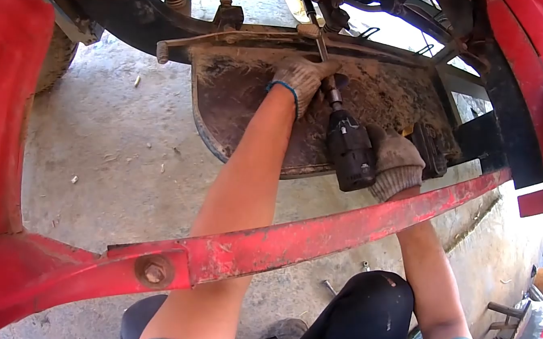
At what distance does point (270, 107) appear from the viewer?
13.34 inches

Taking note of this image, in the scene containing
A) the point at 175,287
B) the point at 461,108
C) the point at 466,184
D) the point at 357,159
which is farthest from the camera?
the point at 461,108

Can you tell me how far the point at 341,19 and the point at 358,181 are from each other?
1.226 feet

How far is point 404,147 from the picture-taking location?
35.3 centimetres

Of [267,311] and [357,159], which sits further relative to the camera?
[267,311]

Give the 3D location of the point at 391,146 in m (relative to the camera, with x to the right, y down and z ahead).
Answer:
(0.185, -0.036, 0.351)

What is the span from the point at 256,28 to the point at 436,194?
42.4cm

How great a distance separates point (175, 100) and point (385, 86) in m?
0.573

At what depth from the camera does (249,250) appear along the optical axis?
0.141m

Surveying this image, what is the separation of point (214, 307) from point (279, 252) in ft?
0.412

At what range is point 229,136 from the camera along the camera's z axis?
385 mm

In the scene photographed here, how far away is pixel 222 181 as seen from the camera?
0.995 ft

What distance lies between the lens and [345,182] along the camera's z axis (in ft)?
1.155

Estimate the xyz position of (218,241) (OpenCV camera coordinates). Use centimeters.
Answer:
(-3.0, 4.1, 13.5)

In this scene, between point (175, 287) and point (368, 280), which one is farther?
point (368, 280)

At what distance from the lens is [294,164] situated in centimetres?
40.0

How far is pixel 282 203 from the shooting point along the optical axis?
0.695 meters

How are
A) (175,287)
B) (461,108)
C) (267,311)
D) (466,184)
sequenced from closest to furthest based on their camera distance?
(175,287) < (466,184) < (267,311) < (461,108)

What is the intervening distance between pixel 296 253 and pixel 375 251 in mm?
736

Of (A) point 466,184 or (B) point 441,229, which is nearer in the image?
(A) point 466,184

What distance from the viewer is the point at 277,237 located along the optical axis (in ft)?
0.488

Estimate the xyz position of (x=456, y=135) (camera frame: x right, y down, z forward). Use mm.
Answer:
(501, -96, 532)

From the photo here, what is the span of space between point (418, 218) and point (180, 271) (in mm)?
204
